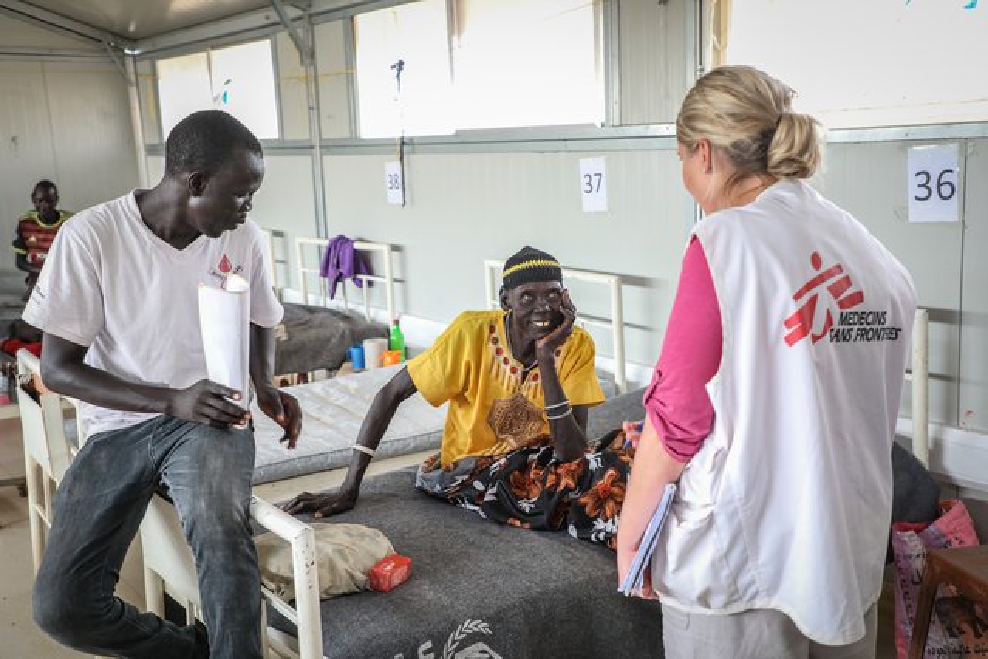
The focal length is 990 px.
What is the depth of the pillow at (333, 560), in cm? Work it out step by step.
Opposite edges: (261, 573), (395, 549)
Actual span ≈ 31.2 cm
Span in the image = √((395 − 261)² + (573 − 549)²) = 136 px
Distance = focal length × actual span / span in the image = 990 × 31.2 / 136 = 227.1 cm
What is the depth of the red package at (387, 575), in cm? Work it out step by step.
Opposite edges: (368, 586), (411, 559)
Actual span ≈ 11.8 cm
Span in the image = √((411 − 368)² + (586 − 559)²) = 51 px
Distance = focal length × actual span / span in the image = 990 × 11.8 / 51 = 229.1 cm
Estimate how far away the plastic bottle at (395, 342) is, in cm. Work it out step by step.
Opposite edges: (399, 320), (399, 359)
Actual span ≈ 21.2 cm
Span in the image = 359 − 320 = 39 px
Distance = focal length × actual span / span in the image = 990 × 21.2 / 39 = 538.2 cm
